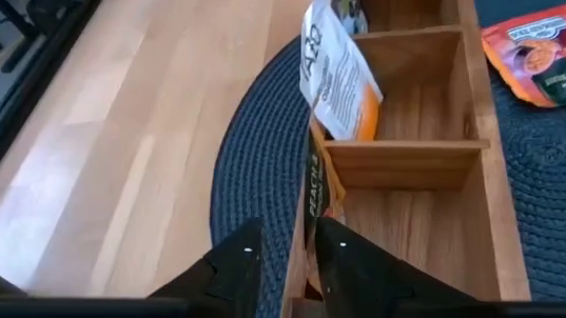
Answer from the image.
How far must I translate sideways so my jaws align with the orange tea sachet at (538, 45)? Tell me briefly. 6.4 inches right to line up with the orange tea sachet at (538, 45).
How much approach distance remains between the fingertips and the orange tea sachet at (538, 45)? Tell me briefly. Approximately 5.0 inches.
